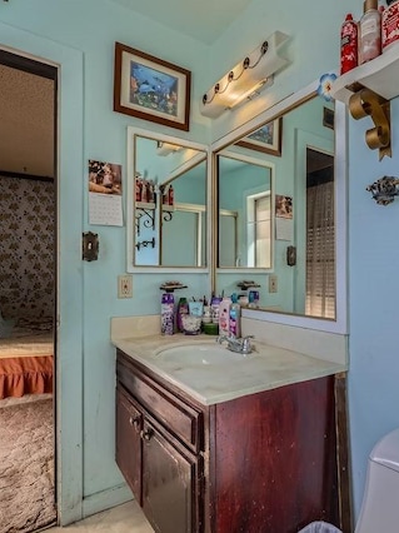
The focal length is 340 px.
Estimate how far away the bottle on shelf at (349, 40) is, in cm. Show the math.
Edge pixels: (349, 13), (348, 71)
Physical size ≈ 17.3 cm
Size in pixels = √((349 − 348)² + (71 − 13)²) = 58 px
Distance = focal length × physical size ÷ size in pixels = 340 × 17.3 ÷ 58 = 101.4 cm
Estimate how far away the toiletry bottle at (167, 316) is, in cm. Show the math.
Edge pixels: (167, 291), (167, 334)
Physical size ≈ 22.7 cm
Size in pixels = 334 − 291 = 43 px
Distance = focal length × physical size ÷ size in pixels = 340 × 22.7 ÷ 43 = 179.5 cm
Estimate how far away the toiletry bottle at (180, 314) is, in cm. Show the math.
Edge pixels: (183, 297), (180, 332)
Physical size ≈ 19.4 cm
Size in pixels = √((183 − 180)² + (332 − 297)²) = 35 px
Distance = focal length × physical size ÷ size in pixels = 340 × 19.4 ÷ 35 = 188.5 cm
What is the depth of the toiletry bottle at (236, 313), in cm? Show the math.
Edge pixels: (235, 294), (235, 336)
Physical size ≈ 21.9 cm
Size in pixels = 336 − 294 = 42 px
Distance = focal length × physical size ÷ size in pixels = 340 × 21.9 ÷ 42 = 177.3 cm
